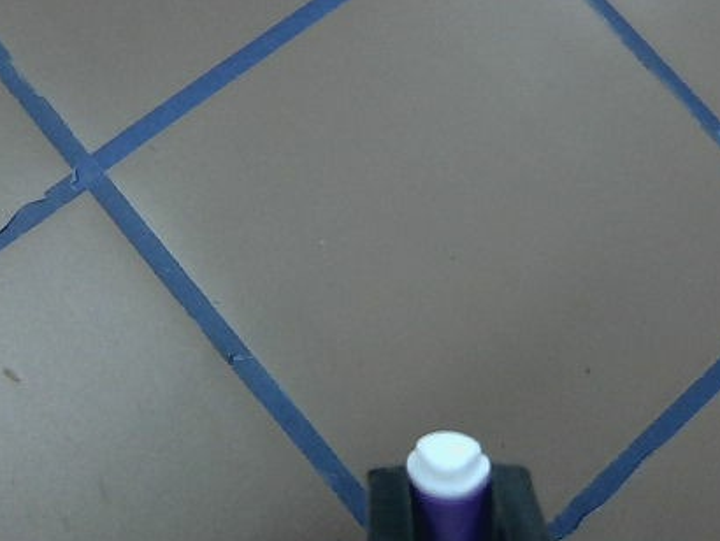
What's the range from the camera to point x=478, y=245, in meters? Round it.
It's about 0.36 meters away.
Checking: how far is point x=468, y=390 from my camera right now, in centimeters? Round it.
Its depth is about 35 centimeters.
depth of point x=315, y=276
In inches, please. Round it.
14 inches.
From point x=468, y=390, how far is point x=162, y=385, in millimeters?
Looks like 127 millimeters.
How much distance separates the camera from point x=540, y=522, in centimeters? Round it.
That's 13 centimeters.
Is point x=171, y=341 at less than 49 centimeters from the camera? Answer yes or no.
yes
